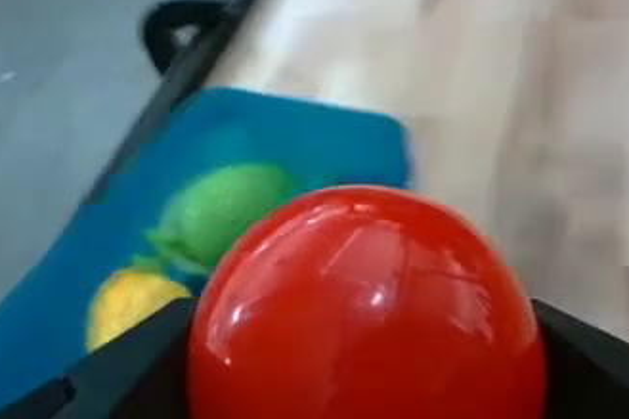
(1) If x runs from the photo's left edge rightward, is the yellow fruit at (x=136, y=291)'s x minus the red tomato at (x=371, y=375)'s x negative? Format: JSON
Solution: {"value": "yes"}
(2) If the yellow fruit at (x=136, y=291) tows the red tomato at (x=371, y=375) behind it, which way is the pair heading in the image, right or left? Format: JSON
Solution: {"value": "left"}
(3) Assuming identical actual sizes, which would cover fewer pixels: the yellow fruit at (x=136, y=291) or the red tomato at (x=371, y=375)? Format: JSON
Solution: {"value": "the yellow fruit"}
